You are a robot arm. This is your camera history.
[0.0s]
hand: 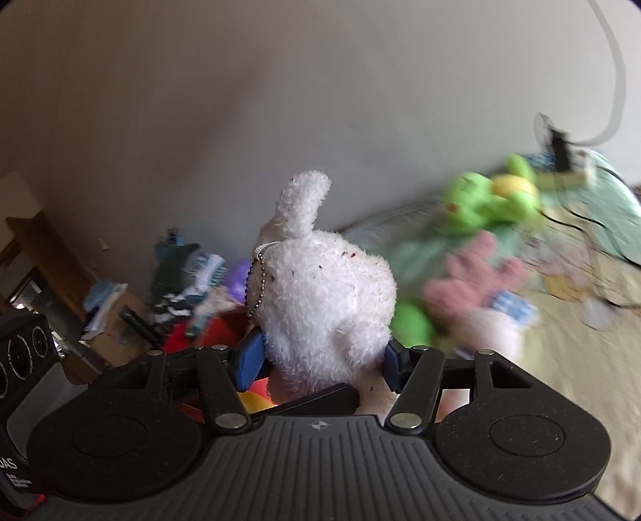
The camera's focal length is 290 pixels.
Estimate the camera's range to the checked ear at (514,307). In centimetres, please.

29.8 centimeters.

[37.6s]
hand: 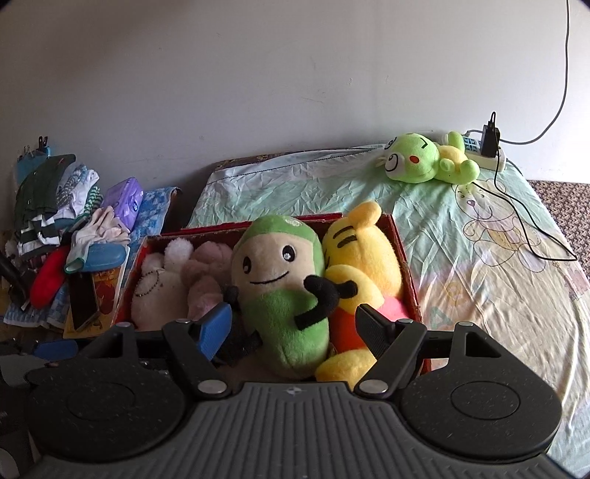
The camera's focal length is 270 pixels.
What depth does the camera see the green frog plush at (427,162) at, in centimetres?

43.7 centimeters.

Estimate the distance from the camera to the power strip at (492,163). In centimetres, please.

48.0 centimeters.

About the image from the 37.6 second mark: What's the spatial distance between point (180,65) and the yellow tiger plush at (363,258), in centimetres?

56.8 centimeters.

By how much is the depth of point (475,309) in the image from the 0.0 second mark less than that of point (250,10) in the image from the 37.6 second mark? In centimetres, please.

10.9 centimeters.

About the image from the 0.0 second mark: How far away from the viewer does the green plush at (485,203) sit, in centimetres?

41.2 centimeters.

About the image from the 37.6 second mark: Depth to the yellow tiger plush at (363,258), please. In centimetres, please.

20.5 centimeters.

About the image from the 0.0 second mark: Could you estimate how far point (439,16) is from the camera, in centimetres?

36.9 centimeters.

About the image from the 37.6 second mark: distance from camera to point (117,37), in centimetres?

39.3 centimeters.

